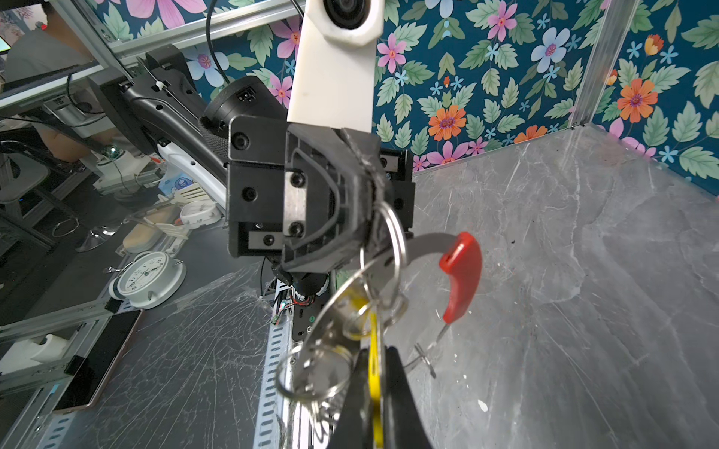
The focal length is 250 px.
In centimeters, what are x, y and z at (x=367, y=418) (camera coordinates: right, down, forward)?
(-0.2, 4.8, 6.4)

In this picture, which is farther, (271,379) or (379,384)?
(271,379)

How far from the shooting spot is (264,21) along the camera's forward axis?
1.506 feet

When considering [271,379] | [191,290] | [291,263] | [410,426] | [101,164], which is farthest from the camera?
[101,164]

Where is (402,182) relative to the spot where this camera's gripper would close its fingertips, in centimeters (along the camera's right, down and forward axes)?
(1.6, -7.0, 5.8)

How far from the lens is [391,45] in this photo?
55.1 centimetres

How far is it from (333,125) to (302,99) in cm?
2.0

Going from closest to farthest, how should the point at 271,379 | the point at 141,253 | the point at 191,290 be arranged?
the point at 271,379
the point at 191,290
the point at 141,253

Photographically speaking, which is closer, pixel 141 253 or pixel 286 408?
pixel 286 408

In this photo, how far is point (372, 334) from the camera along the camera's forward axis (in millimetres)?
76

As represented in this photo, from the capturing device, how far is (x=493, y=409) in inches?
12.87

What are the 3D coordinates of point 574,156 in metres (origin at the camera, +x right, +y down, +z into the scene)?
(0.467, -0.133, 0.601)

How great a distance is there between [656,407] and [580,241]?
0.24 meters

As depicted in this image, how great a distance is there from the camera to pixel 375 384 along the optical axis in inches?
2.78

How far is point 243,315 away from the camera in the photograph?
48.7 cm

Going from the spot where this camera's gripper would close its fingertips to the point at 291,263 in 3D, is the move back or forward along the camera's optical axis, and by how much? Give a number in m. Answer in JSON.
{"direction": "forward", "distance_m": 0.020}

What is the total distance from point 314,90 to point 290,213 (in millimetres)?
62

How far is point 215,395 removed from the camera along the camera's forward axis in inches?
15.79

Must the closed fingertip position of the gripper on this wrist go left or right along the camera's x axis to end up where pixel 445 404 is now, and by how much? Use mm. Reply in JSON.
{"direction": "right", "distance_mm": 93}

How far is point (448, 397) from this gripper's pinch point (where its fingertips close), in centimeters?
32.5

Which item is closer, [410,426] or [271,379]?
[410,426]

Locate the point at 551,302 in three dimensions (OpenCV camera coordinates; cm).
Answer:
(27.2, 12.7, 39.7)

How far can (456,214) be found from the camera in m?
0.56

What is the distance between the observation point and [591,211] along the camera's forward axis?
49.0 cm

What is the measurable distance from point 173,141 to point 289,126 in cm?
23.3

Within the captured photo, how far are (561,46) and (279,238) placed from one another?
2.569ft

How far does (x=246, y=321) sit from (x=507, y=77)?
0.78 metres
